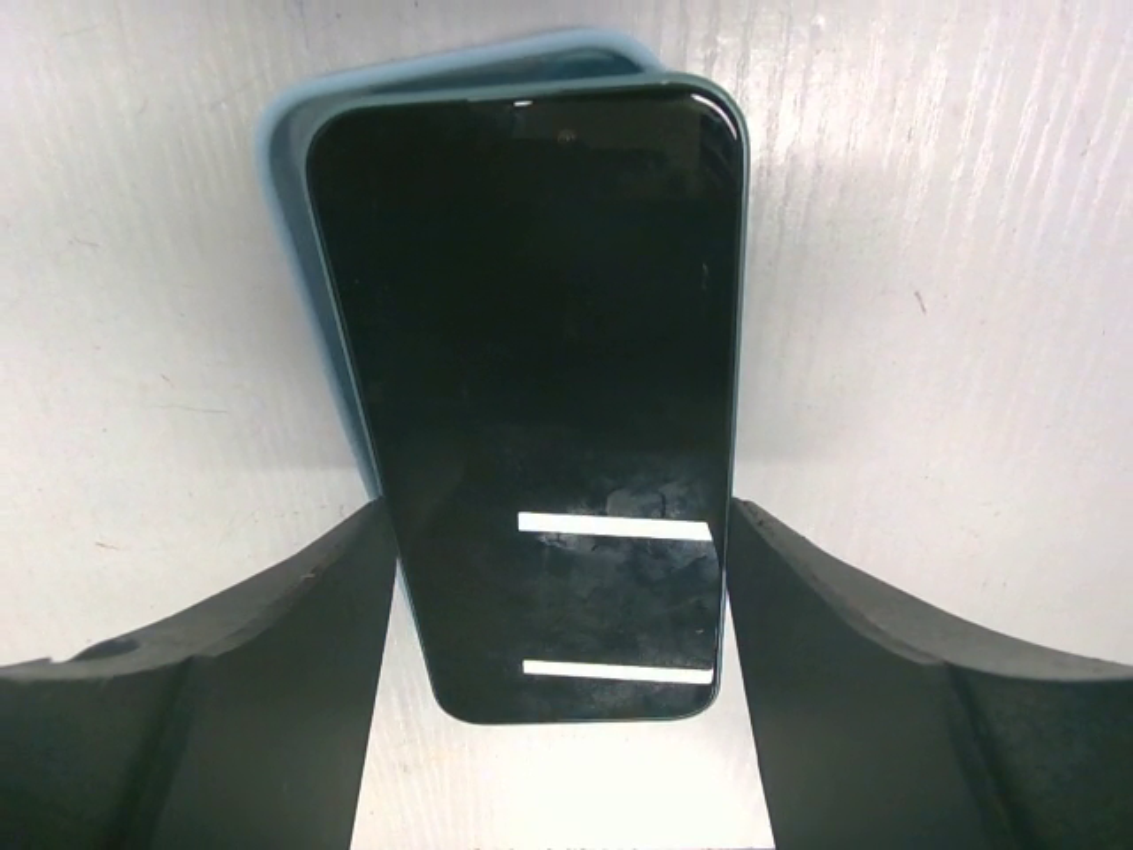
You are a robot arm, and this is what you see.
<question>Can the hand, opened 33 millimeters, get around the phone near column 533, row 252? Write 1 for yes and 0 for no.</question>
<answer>0</answer>
